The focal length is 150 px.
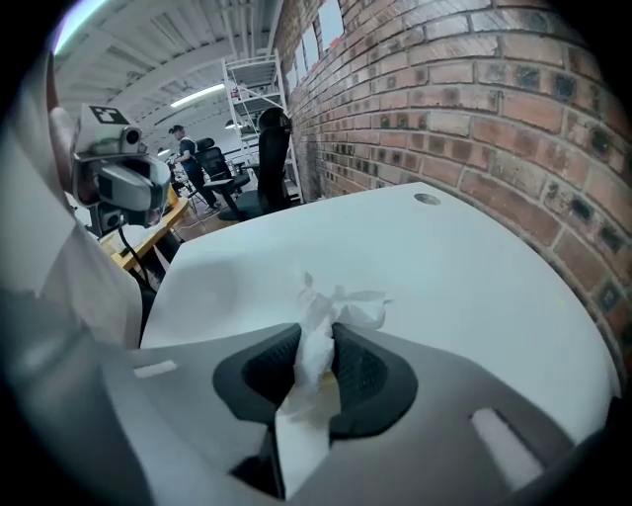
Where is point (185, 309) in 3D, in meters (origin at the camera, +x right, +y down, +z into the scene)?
(-0.155, 0.068, 0.135)

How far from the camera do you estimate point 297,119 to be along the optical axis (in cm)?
119.9

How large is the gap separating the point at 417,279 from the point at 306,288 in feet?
0.375

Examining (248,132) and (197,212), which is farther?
(197,212)

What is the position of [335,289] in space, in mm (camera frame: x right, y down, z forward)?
(18, 36, 141)

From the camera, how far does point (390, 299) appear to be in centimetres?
12.3

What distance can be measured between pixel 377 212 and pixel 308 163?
1.380 meters

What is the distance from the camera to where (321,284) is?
14.7cm

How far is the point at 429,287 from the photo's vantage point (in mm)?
125

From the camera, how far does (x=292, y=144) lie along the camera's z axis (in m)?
1.654

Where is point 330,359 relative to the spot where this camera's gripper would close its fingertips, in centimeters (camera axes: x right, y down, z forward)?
(1.7, 2.5, -1.2)

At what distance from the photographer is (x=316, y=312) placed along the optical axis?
0.120 metres

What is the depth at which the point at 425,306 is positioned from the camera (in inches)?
4.40

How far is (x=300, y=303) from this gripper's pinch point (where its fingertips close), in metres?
0.025

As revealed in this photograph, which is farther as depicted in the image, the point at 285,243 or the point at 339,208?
the point at 339,208

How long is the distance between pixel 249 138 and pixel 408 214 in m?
2.081

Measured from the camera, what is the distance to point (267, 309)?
0.430ft

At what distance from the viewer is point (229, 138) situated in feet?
10.357

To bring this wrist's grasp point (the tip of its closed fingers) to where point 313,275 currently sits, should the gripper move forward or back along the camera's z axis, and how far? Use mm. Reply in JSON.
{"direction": "forward", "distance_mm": 50}

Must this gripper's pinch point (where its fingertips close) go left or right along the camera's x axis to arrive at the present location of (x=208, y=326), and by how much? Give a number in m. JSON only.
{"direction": "left", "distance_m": 0.100}

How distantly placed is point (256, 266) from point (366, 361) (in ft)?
0.507

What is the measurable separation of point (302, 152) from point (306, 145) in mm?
223

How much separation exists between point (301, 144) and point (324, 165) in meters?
0.642

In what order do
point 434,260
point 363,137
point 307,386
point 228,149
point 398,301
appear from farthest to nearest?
1. point 228,149
2. point 363,137
3. point 434,260
4. point 398,301
5. point 307,386

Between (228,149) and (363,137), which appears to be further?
(228,149)

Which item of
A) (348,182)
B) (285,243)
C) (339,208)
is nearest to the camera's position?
(285,243)

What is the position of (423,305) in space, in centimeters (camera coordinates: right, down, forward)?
(9.6, 4.9, 11.3)
